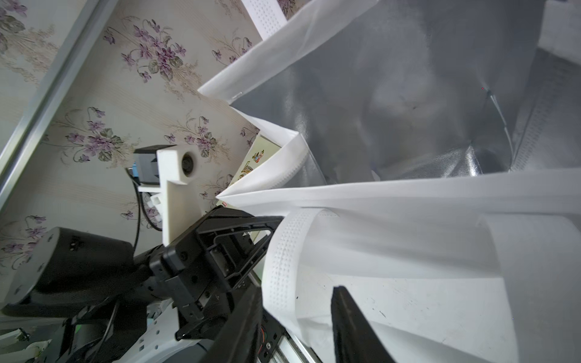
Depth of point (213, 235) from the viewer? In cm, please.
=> 19.0 centimetres
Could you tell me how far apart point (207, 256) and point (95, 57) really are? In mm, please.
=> 461 millimetres
